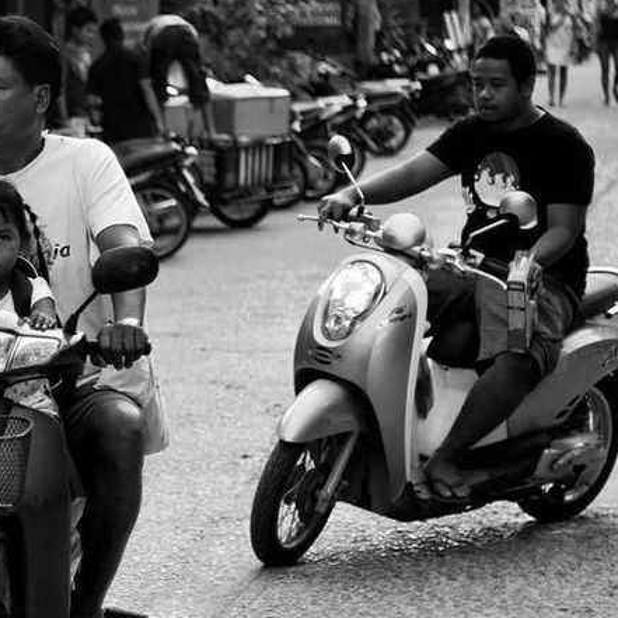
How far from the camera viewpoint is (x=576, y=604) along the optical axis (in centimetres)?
721

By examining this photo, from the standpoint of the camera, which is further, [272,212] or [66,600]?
[272,212]

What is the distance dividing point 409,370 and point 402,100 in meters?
20.2

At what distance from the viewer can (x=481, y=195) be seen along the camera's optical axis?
827cm

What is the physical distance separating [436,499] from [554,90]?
33.7 metres

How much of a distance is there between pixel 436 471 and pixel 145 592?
114 centimetres

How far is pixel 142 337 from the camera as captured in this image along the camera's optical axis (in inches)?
201

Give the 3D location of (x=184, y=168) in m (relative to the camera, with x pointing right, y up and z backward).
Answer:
(-0.97, 1.09, -18.40)

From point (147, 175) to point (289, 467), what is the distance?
10.7m

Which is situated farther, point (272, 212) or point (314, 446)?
point (272, 212)

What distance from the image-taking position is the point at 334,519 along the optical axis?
8.61m

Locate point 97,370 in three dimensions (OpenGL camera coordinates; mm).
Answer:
(-497, -145, -5566)

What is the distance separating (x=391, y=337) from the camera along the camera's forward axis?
7.73 meters

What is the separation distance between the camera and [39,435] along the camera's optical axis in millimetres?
4972

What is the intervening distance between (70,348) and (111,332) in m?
0.10

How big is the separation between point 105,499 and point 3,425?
52 centimetres

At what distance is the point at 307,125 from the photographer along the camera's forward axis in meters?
23.8

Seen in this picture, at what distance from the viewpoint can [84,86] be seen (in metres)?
22.3

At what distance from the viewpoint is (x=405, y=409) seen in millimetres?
7748

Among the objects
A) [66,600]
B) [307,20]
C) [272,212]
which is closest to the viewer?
[66,600]

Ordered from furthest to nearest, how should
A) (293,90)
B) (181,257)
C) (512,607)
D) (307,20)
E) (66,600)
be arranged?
1. (307,20)
2. (293,90)
3. (181,257)
4. (512,607)
5. (66,600)

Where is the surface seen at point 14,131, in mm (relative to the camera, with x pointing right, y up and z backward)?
(-686, 415, -5502)
